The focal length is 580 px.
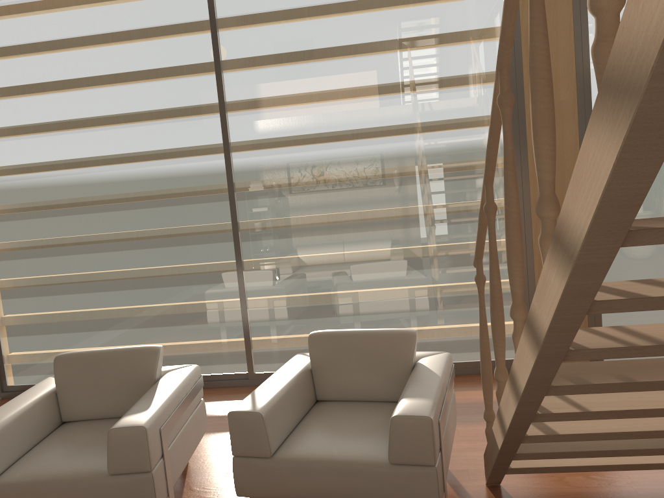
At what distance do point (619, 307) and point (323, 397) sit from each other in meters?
1.98

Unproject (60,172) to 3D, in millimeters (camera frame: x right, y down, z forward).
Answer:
(-2168, -614, 4594)

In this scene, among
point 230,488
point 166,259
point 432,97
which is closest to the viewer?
point 230,488

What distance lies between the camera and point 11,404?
2.83 meters

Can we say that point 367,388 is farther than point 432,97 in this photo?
No

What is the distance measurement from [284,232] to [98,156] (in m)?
1.60

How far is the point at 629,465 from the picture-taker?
2.53m

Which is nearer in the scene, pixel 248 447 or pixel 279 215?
pixel 248 447

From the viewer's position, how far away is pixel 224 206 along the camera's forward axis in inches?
176

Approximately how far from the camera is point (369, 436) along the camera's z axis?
2.51 meters

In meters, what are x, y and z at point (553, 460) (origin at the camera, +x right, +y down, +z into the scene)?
(1.01, 0.96, 2.63)

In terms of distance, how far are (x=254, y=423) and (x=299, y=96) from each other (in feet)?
8.67

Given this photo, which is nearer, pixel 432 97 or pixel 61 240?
pixel 432 97

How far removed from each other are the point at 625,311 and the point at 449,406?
1.72 meters

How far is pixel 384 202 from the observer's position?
4308mm

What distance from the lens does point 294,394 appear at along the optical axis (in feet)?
9.05

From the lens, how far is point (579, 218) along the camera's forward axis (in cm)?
100

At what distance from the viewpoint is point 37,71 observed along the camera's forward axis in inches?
178

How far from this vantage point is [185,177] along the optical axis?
4.49m

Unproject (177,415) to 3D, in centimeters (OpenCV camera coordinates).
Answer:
(-75, 81, 277)

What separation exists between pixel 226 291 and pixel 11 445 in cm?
212

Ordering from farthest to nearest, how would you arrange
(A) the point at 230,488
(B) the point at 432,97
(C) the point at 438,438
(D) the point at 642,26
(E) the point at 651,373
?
(B) the point at 432,97
(A) the point at 230,488
(C) the point at 438,438
(E) the point at 651,373
(D) the point at 642,26

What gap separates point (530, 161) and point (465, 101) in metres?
0.63
